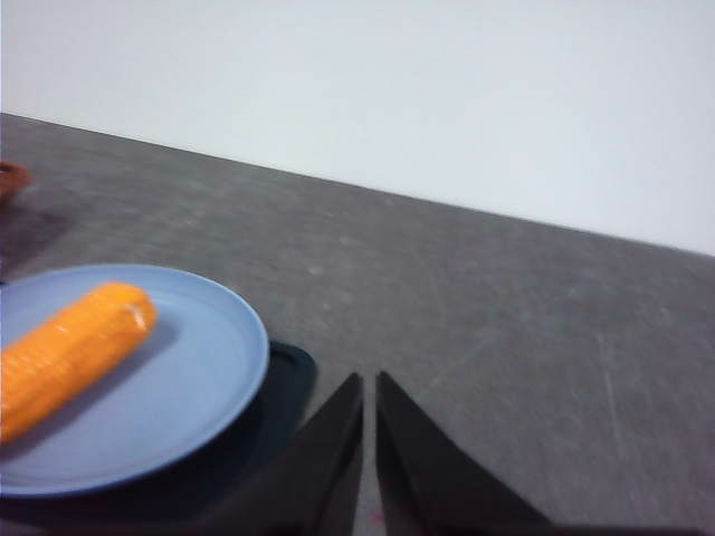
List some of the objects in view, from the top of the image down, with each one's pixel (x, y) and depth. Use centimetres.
brown object: [13, 176]; 43.1 cm
blue plate: [205, 359]; 34.6 cm
black tray: [181, 491]; 26.1 cm

